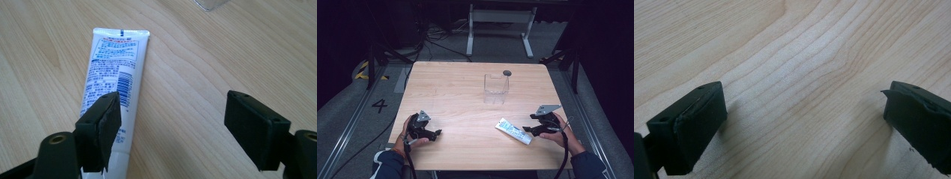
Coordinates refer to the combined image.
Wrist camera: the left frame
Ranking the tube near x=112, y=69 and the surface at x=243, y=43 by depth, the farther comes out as the surface at x=243, y=43.
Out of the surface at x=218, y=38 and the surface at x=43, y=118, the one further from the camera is the surface at x=218, y=38.
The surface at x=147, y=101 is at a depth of 161 millimeters.
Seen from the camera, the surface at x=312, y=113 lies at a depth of 162 millimeters.
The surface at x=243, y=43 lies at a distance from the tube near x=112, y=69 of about 152 millimeters.
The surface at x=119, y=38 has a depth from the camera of 182 millimeters.
